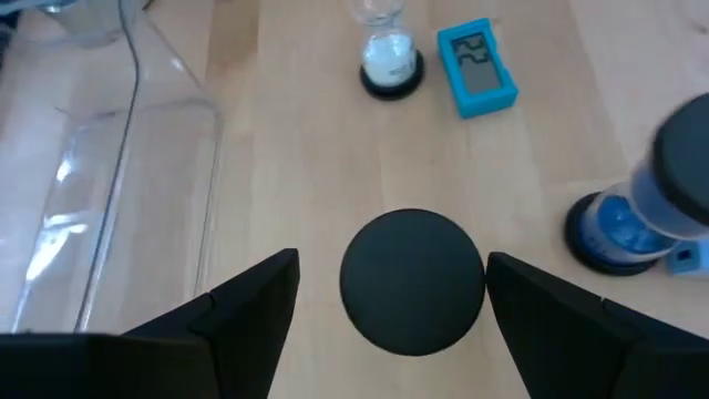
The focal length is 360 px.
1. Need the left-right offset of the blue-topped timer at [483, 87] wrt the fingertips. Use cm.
Right: 6.9 centimeters
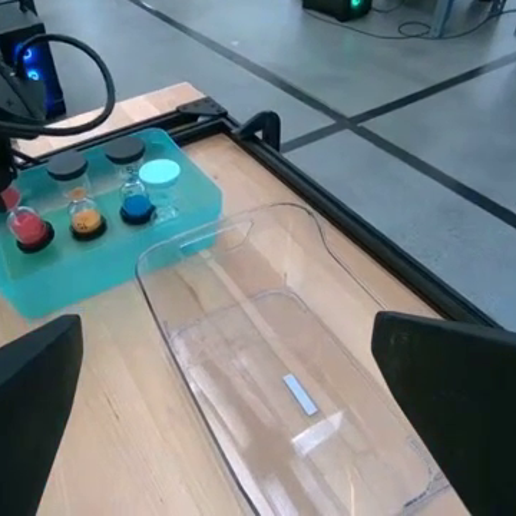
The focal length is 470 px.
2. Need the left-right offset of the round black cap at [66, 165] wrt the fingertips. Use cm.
Left: 14.7 centimeters
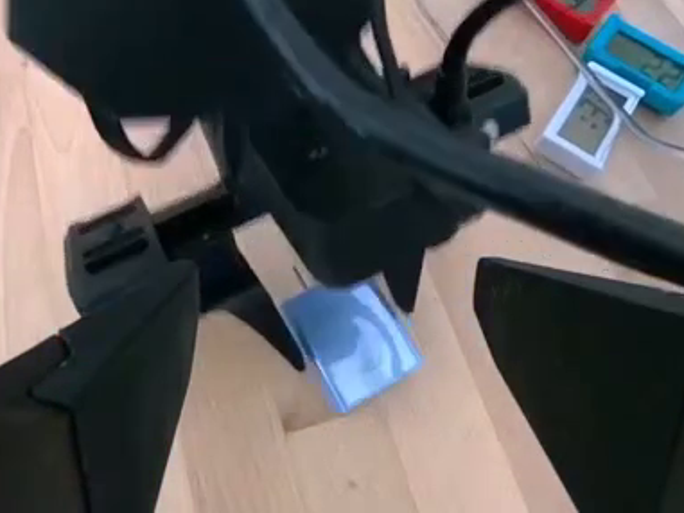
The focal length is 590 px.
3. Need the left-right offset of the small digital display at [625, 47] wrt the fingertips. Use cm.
Right: 19.0 centimeters
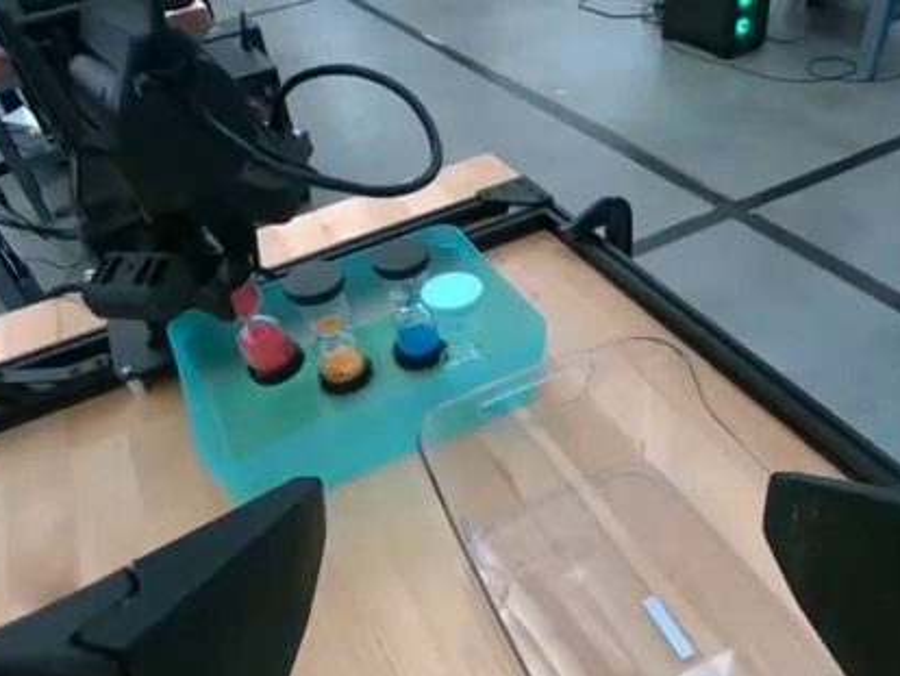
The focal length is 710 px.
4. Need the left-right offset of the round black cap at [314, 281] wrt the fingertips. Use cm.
Left: 14.0 centimeters
